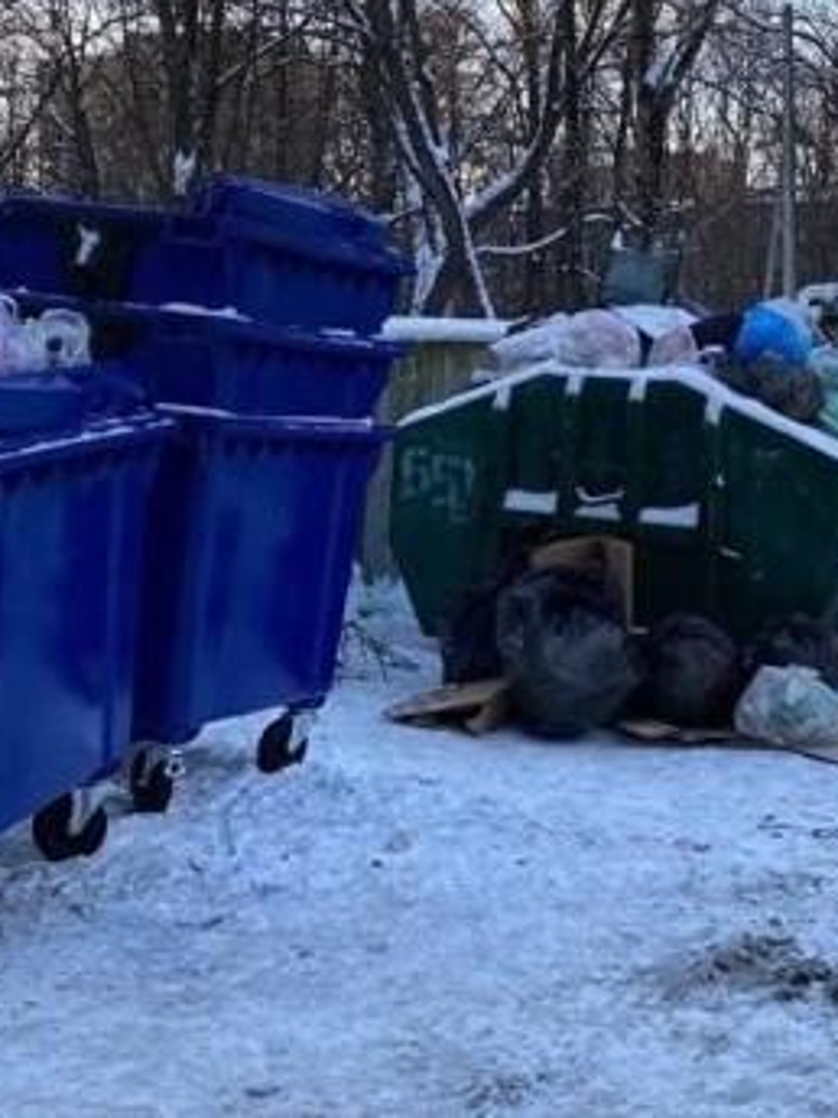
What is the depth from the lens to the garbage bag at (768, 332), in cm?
807.8
